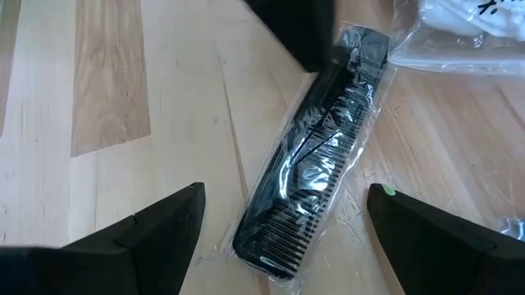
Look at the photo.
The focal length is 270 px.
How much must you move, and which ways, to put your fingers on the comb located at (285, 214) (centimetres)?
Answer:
0.1 cm to the left / 0.9 cm down / 0.1 cm back
